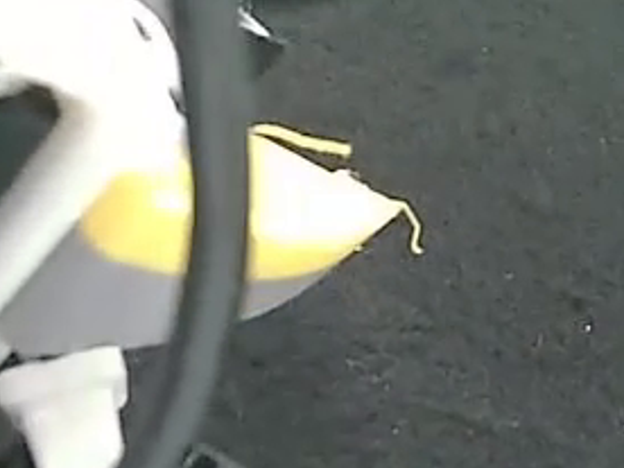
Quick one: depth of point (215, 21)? 0.065 m
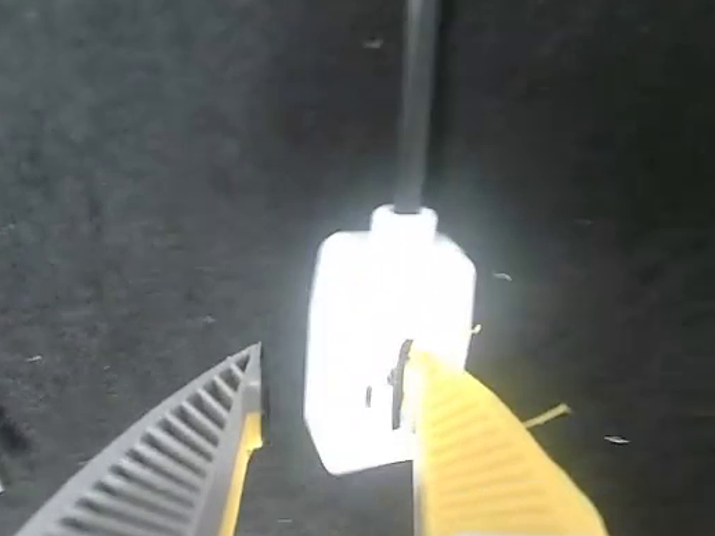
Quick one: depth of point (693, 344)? 0.148 m
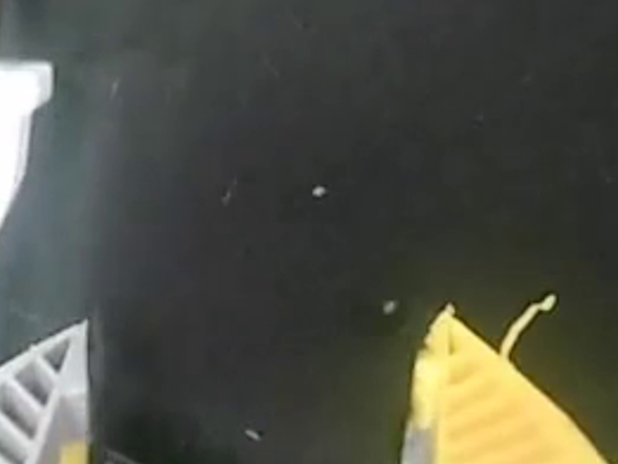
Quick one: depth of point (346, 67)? 0.125 m
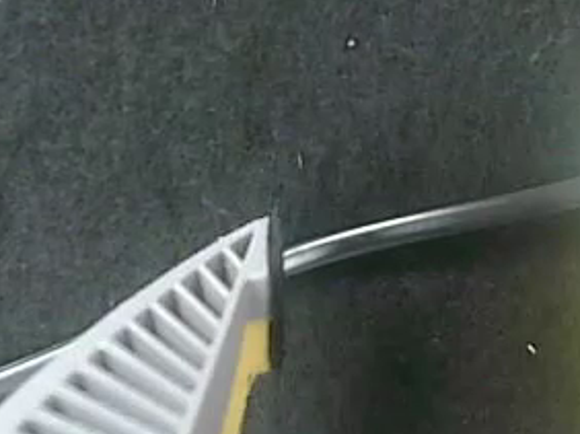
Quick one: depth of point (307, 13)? 0.157 m
